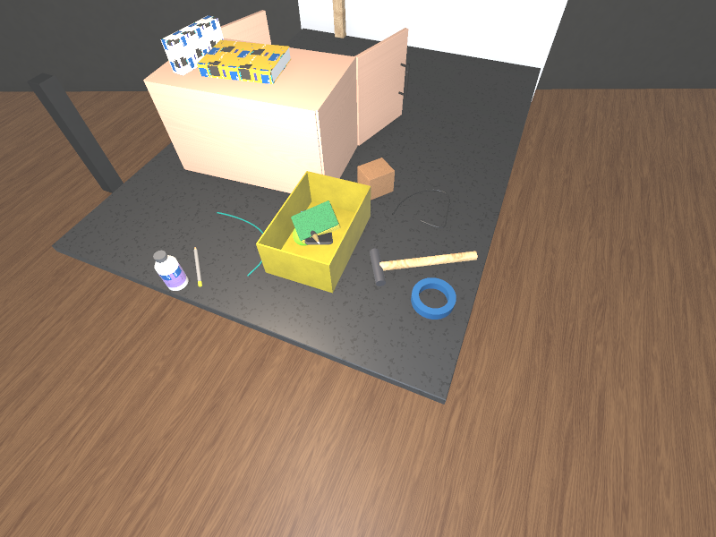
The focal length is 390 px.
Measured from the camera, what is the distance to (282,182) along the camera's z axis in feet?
4.066

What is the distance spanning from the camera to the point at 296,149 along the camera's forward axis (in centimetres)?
111.6

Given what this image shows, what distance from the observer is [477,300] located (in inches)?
72.98

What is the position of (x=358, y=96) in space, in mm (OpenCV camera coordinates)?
(1, -556, 1261)

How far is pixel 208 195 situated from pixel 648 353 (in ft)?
6.164

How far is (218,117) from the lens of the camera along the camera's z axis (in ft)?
3.667

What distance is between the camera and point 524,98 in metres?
1.588

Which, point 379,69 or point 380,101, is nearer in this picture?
point 379,69

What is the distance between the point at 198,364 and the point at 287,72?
122.6cm

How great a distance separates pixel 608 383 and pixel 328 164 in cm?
142.7

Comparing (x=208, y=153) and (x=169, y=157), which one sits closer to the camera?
(x=208, y=153)

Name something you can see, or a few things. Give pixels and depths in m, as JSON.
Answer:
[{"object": "box", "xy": [377, 177], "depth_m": 1.182}, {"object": "hammer", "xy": [413, 262], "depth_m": 1.059}, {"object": "sponge", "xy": [316, 221], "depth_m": 1.038}]

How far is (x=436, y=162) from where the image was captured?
1350 mm

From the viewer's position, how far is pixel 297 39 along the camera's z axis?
6.376ft

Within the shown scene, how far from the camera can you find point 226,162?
4.109ft

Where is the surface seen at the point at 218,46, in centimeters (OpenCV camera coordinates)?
(-40.8, -65.3, 114.7)

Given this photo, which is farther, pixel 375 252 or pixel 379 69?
pixel 379 69

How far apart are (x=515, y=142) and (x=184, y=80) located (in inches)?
43.35
